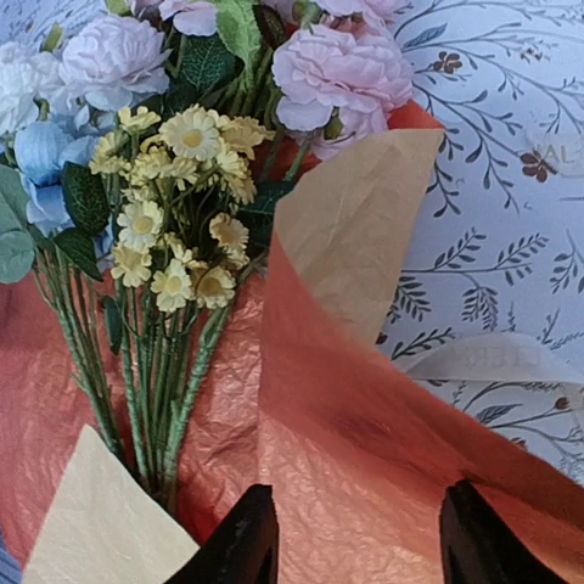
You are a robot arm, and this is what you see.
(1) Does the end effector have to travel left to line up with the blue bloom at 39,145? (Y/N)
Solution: Y
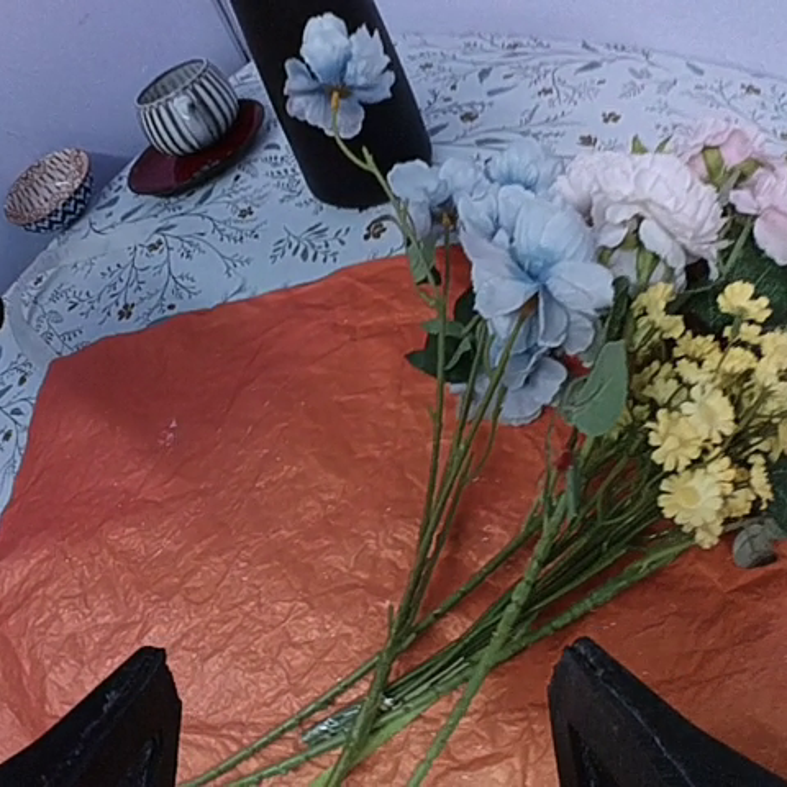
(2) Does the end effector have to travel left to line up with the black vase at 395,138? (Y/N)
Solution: N
